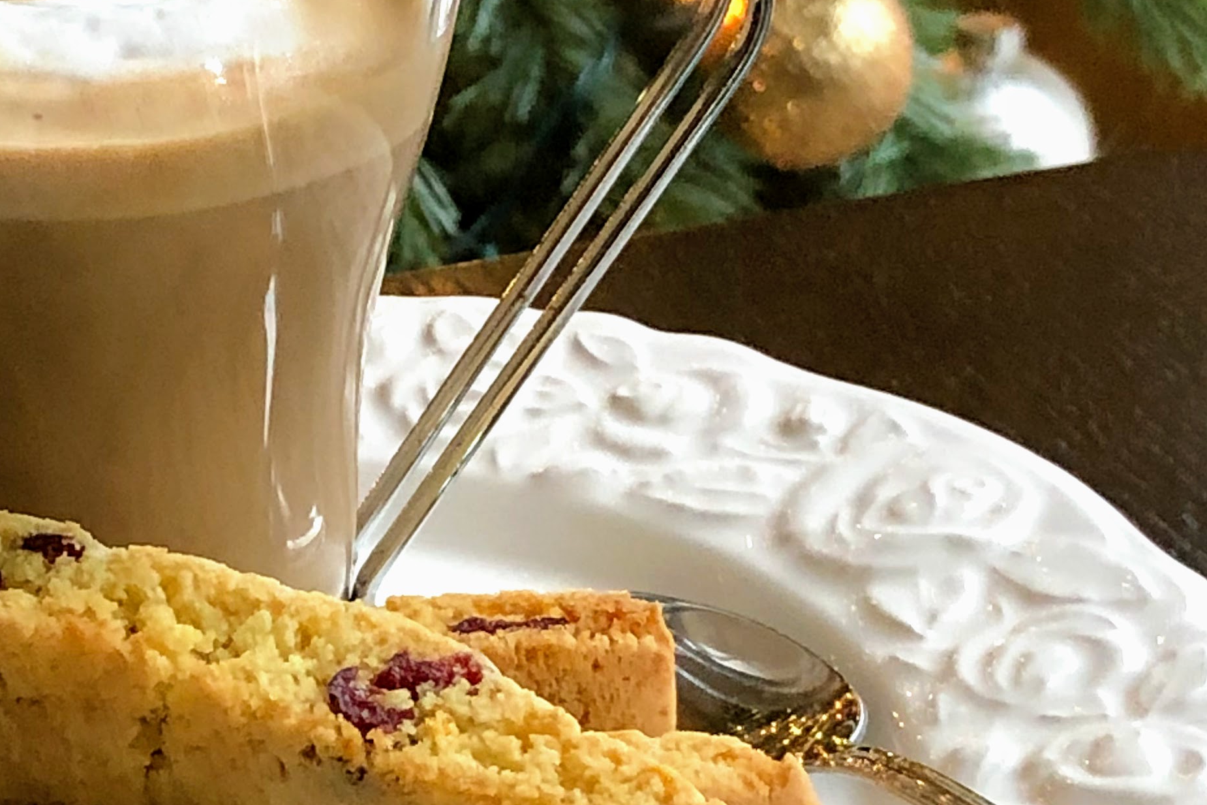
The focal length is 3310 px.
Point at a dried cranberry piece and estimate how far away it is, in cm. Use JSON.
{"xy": [394, 680], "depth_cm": 30.8}
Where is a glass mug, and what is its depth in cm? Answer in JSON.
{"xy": [125, 108], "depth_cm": 31.9}
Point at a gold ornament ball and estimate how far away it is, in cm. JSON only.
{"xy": [826, 66], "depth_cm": 55.3}
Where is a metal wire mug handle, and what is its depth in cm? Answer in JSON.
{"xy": [569, 232], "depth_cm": 37.1}
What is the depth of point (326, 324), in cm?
35.0
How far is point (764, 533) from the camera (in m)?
0.38
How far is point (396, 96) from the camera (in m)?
0.34
